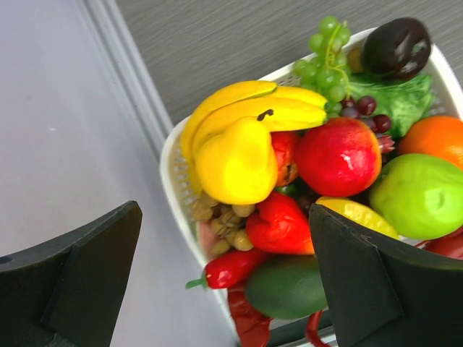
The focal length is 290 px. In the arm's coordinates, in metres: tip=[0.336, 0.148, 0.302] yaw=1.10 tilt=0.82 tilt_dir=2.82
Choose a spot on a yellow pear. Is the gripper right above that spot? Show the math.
Yellow pear: pixel (235, 163)
Spot straight below the gripper: (244, 189)
Offset right in the image ≈ -0.006 m
Offset up in the image ≈ 0.023 m
Image right, in the arm's axes = (cos(yaw), sin(yaw)) = (cos(1.10), sin(1.10)) = (0.454, 0.891)
Image up, in the arm's axes = (-sin(yaw), cos(yaw)) = (-0.891, 0.454)
Move = offset right × image right + offset up × image up = -0.006 × (0.454, 0.891) + 0.023 × (-0.891, 0.454) = (-0.023, 0.005) m
Target = tip + move = (0.336, 0.148) + (-0.023, 0.005) = (0.313, 0.153) m
Length of the move = √((-0.023)² + 0.005²) = 0.024 m
Lined up (within 0.02 m)? 0.024 ≥ 0.02, so no
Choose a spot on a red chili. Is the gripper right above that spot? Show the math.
Red chili: pixel (231, 267)
Spot straight below the gripper: (244, 189)
Offset right in the image ≈ -0.018 m
Offset up in the image ≈ -0.086 m
Image right, in the arm's axes = (cos(yaw), sin(yaw)) = (cos(1.10), sin(1.10)) = (0.454, 0.891)
Image up, in the arm's axes = (-sin(yaw), cos(yaw)) = (-0.891, 0.454)
Move = offset right × image right + offset up × image up = -0.018 × (0.454, 0.891) + (-0.086) × (-0.891, 0.454) = (0.068, -0.055) m
Target = tip + move = (0.336, 0.148) + (0.068, -0.055) = (0.404, 0.093) m
Length of the move = √(0.068² + (-0.055)²) = 0.087 m
Lined up (within 0.02 m)? 0.087 ≥ 0.02, so no
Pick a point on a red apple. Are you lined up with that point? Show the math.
Red apple: pixel (338, 155)
Spot straight below the gripper: (244, 189)
Offset right in the image ≈ 0.079 m
Offset up in the image ≈ 0.029 m
Image right, in the arm's axes = (cos(yaw), sin(yaw)) = (cos(1.10), sin(1.10)) = (0.454, 0.891)
Image up, in the arm's axes = (-sin(yaw), cos(yaw)) = (-0.891, 0.454)
Move = offset right × image right + offset up × image up = 0.079 × (0.454, 0.891) + 0.029 × (-0.891, 0.454) = (0.010, 0.084) m
Target = tip + move = (0.336, 0.148) + (0.010, 0.084) = (0.346, 0.232) m
Length of the move = √(0.010² + 0.084²) = 0.085 m
Lined up (within 0.02 m)? 0.085 ≥ 0.02, so no
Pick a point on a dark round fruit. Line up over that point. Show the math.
Dark round fruit: pixel (396, 47)
Spot straight below the gripper: (244, 189)
Offset right in the image ≈ 0.141 m
Offset up in the image ≈ 0.133 m
Image right, in the arm's axes = (cos(yaw), sin(yaw)) = (cos(1.10), sin(1.10)) = (0.454, 0.891)
Image up, in the arm's axes = (-sin(yaw), cos(yaw)) = (-0.891, 0.454)
Move = offset right × image right + offset up × image up = 0.141 × (0.454, 0.891) + 0.133 × (-0.891, 0.454) = (-0.054, 0.186) m
Target = tip + move = (0.336, 0.148) + (-0.054, 0.186) = (0.282, 0.334) m
Length of the move = √((-0.054)² + 0.186²) = 0.194 m
Lined up before moving (within 0.02 m)? 0.194 ≥ 0.02, so no
